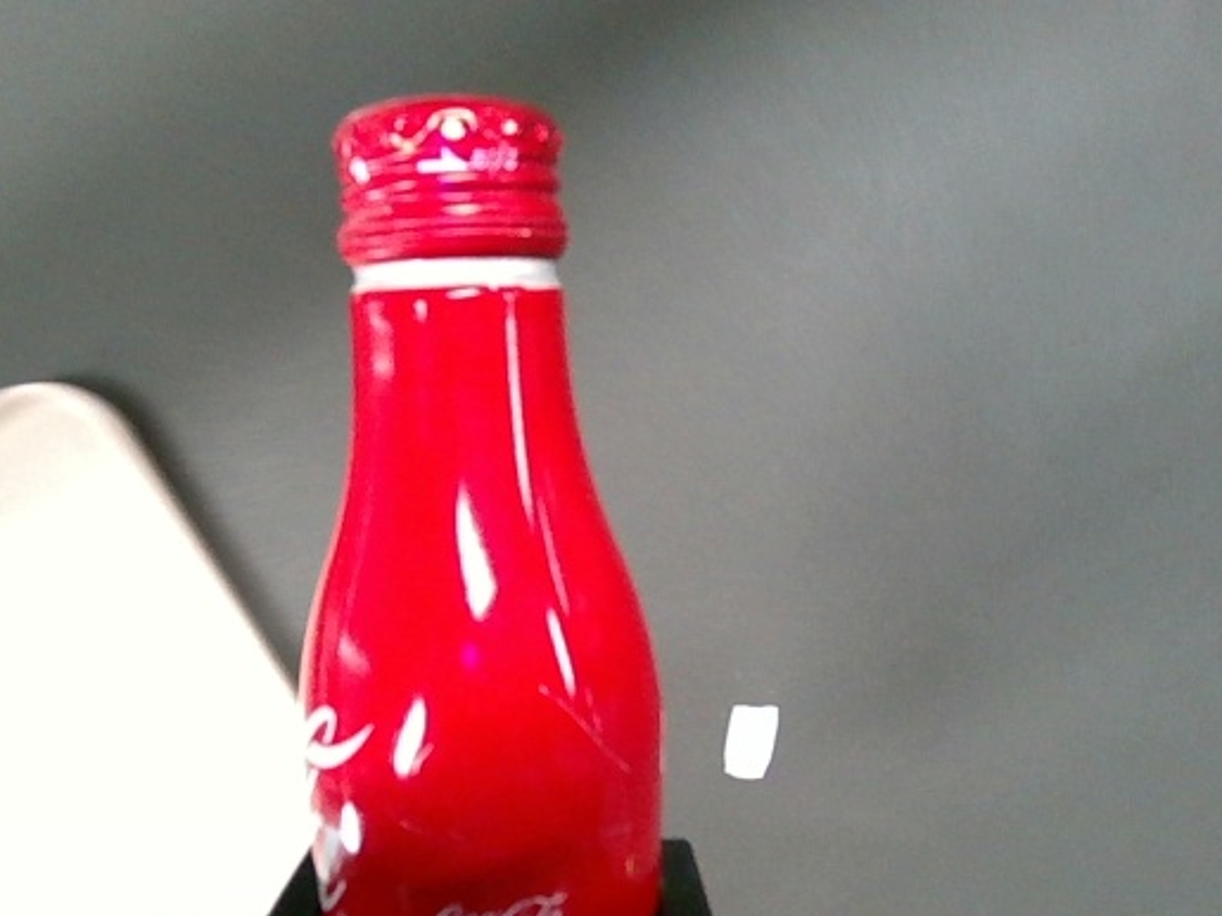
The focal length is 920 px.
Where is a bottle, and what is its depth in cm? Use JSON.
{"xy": [480, 675], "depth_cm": 11.1}
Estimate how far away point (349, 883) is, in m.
0.121
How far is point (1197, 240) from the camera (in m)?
0.317
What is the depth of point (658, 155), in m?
0.323
